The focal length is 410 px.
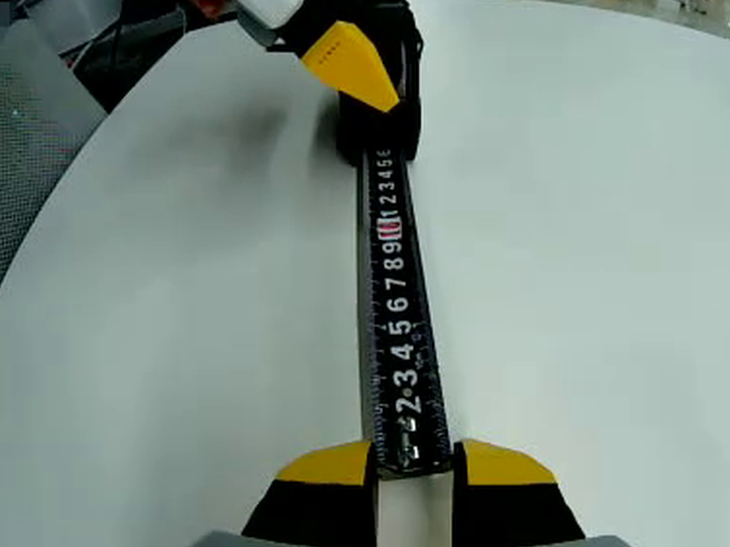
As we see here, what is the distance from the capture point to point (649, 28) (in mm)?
412

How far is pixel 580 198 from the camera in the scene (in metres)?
0.200

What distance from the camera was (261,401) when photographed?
15.2 centimetres

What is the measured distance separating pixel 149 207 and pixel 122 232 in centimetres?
2.4

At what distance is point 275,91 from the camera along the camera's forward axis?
30.8cm

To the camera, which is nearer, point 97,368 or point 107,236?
point 97,368

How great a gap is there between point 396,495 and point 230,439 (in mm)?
65

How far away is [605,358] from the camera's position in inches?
5.68

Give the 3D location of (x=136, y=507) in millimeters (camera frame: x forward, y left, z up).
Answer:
(125, 94, -94)

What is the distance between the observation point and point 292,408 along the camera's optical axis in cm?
14.9

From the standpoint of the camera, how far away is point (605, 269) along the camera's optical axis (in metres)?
0.170

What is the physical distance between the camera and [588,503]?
112 millimetres

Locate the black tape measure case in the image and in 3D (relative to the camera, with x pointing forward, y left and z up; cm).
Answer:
(379,130), at (21.0, -0.7, 7.6)

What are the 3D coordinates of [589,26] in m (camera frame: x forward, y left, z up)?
(0.394, -0.281, 0.317)

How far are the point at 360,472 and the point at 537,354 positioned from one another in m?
0.095

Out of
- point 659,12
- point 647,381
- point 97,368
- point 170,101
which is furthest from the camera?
point 659,12

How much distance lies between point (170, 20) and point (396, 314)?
1.115 m

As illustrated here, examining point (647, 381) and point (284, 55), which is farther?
point (284, 55)
